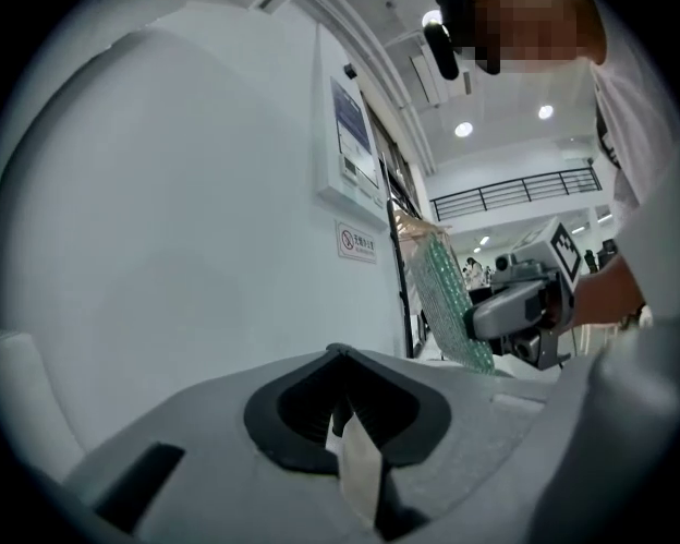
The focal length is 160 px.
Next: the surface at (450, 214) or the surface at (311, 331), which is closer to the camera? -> the surface at (311, 331)
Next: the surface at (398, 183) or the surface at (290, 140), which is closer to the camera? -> the surface at (290, 140)
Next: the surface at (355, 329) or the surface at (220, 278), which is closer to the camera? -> the surface at (220, 278)
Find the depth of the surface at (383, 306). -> 640 mm
